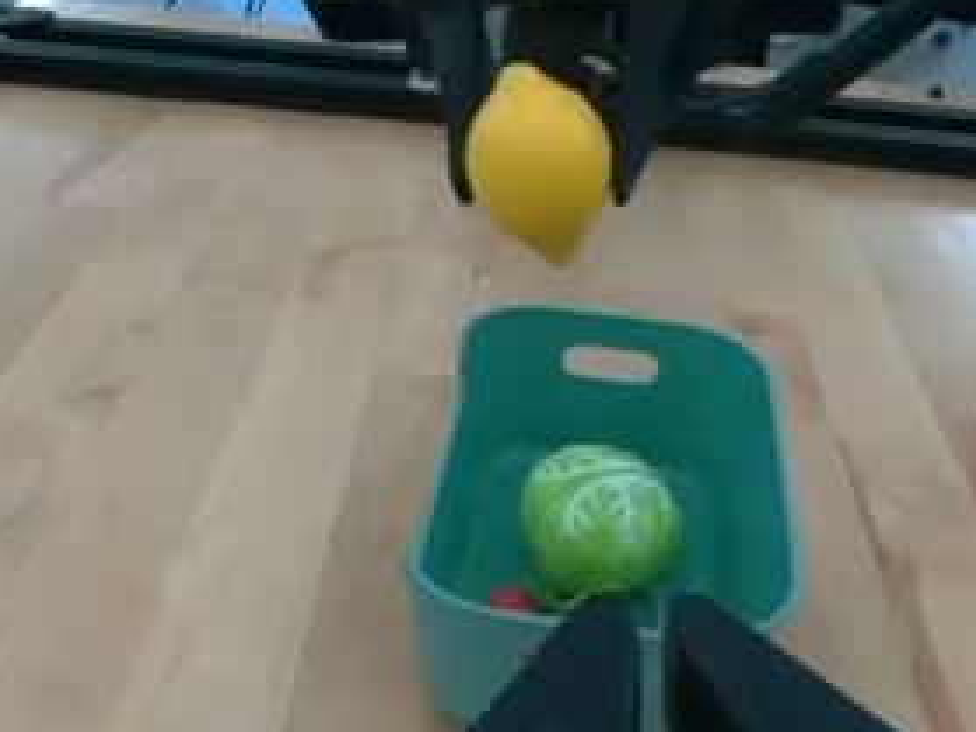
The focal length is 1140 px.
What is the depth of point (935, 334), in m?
0.523
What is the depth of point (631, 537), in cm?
33.3
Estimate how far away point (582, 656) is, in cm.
8.9
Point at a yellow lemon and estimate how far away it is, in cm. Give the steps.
Position in the image: (533, 148)
Edge pixels: (473, 126), (604, 201)
Size in pixels = sqrt((604 - 473)^2 + (201 - 126)^2) = 151 px
Actual size ≈ 4.2 cm
Depth = focal length * actual size / size in pixels = 1140 * 4.2 / 151 = 31.7 cm
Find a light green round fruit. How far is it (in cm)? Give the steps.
Position in the image: (603, 527)
Edge pixels: (522, 533), (677, 504)
Size in pixels = sqrt((677 - 522)^2 + (533 - 504)^2) = 158 px
Actual size ≈ 4.7 cm
Depth = focal length * actual size / size in pixels = 1140 * 4.7 / 158 = 33.9 cm
